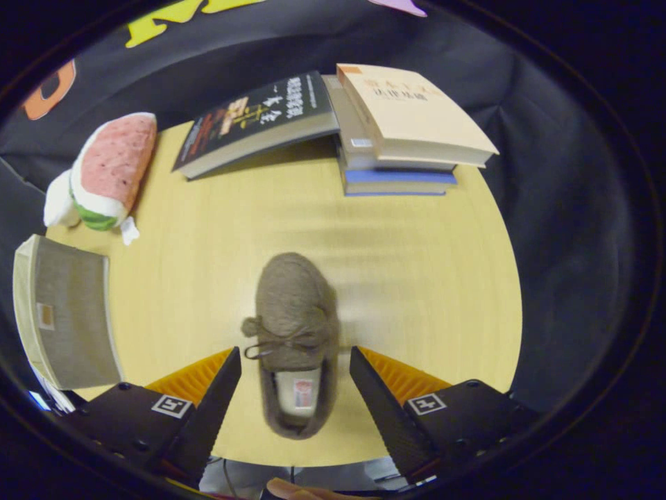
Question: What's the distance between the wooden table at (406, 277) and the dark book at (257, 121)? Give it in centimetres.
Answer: About 28.9 cm.

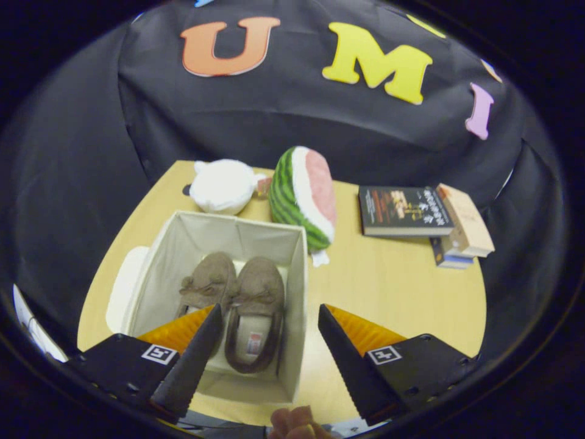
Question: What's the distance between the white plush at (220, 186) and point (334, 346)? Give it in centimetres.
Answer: About 40.9 cm.

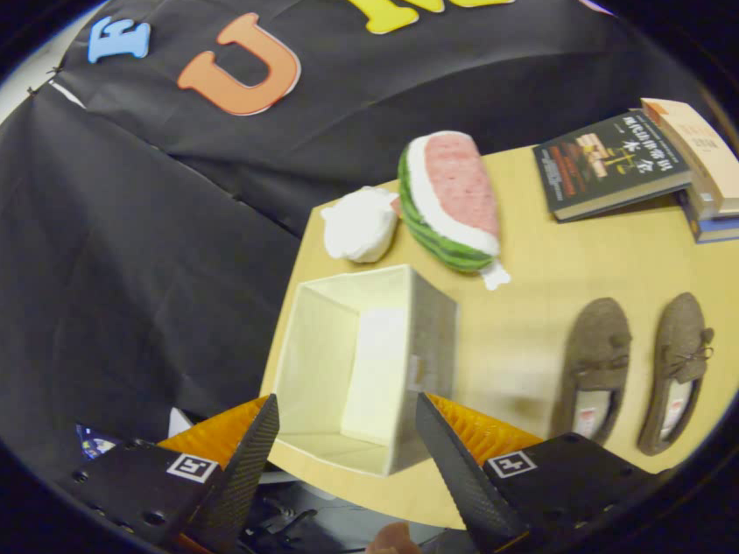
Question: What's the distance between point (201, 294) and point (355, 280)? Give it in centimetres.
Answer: About 75.1 cm.

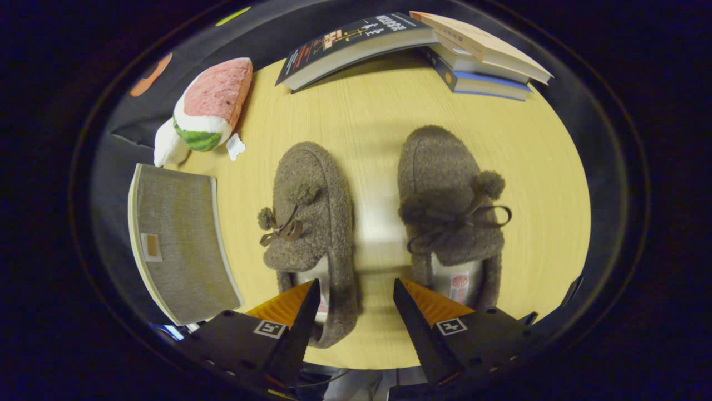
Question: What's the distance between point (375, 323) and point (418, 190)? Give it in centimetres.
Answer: About 17.6 cm.

